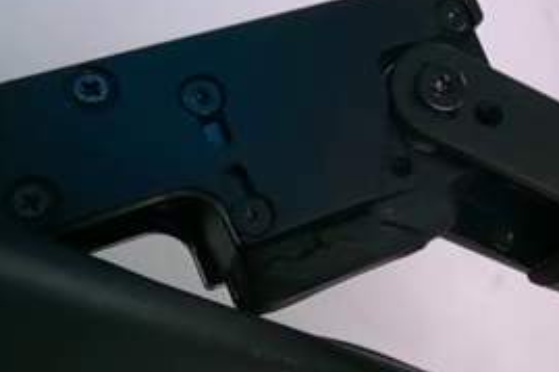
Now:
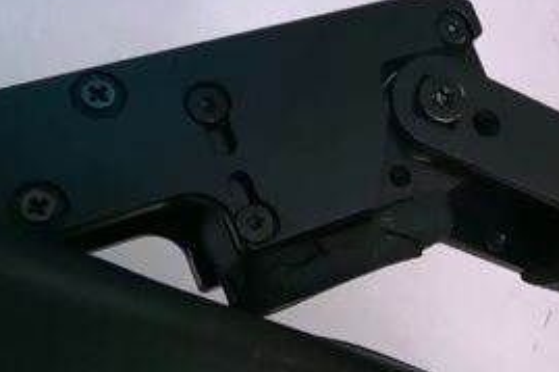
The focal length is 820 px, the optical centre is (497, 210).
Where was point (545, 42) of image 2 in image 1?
[532, 9]
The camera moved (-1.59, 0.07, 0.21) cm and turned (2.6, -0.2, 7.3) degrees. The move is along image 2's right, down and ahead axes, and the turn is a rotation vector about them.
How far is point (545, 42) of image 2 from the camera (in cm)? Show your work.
Match in image 1: (532, 9)
Lens distortion: small
With the camera's turn undone = (532, 9) rotated by (-2.6, 0.2, -7.3) degrees = (511, 45)
Shift in x = 511 − 545 = -34 px
Pixels from centre = 511 − 497 = 14 px
Depth = (focal length × move right − pixels from centre × move ahead) ÷ shift = (820 × (-1.59) − 14 × 0.21) ÷ (-34) = (-1303.8 − 2.94) ÷ (-34) = -1306.74 ÷ (-34) = 38.4 cm
